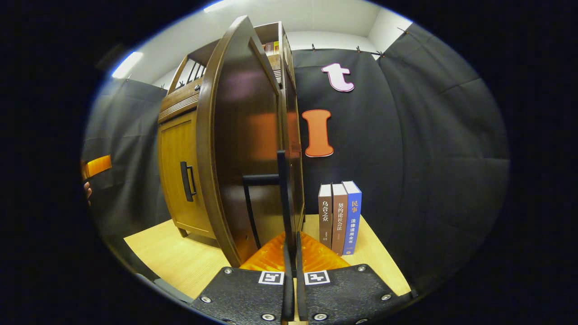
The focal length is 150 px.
1. At what distance from the camera does the spot at pixel <300, 122> appear? Tell me briefly.
Looks like 31.9 inches.
2. distance from camera to the spot at pixel <333, 191>? Answer in a sentence.
The depth is 15.9 inches.
3. Tell me the distance between the camera and the spot at pixel <174, 110>. Answer in a sentence.
Its depth is about 15.4 inches.
4. How much larger is the depth of the spot at pixel <393, 136> than that of the spot at pixel <187, 176>? Answer in a sentence.
It's 13.3 inches deeper.
5. Tell me the distance from the viewpoint to the spot at pixel <341, 172>. Tell me briefly.
Looks like 31.5 inches.
6. I want to know how far the spot at pixel <339, 194> is from the camera. Tell me briefly.
Looks like 14.2 inches.
7. How far is the spot at pixel <300, 122> away from the spot at pixel <393, 136>? Tell me briefly.
About 23.8 inches apart.
8. So how far is the spot at pixel <333, 191> from the spot at pixel <341, 172>? Tell me briefly.
Approximately 17.1 inches.
